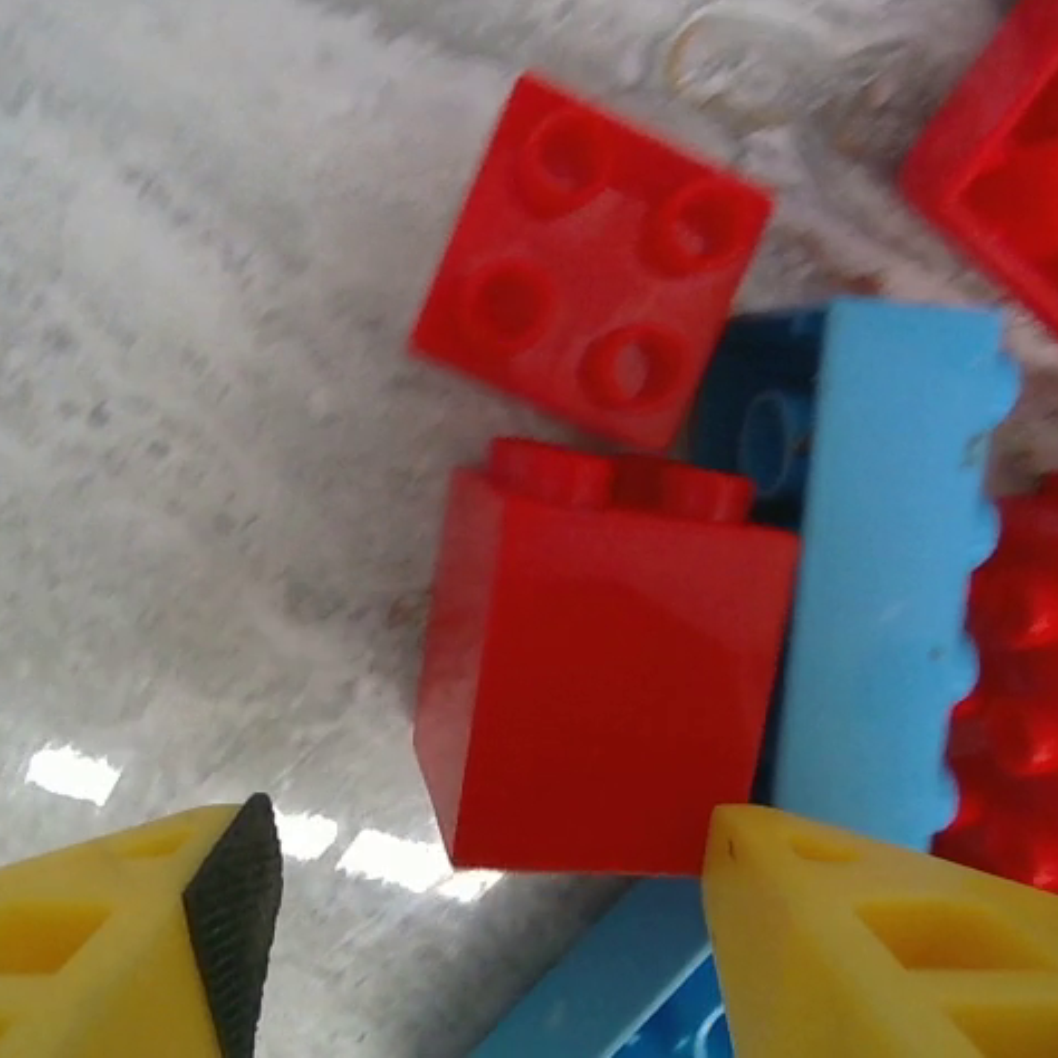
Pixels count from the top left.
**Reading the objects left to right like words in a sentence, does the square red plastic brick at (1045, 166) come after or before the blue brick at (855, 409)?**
after

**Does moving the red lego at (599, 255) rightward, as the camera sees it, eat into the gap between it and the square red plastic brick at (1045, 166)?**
yes

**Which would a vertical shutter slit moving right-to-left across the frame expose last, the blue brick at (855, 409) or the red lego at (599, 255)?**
the red lego

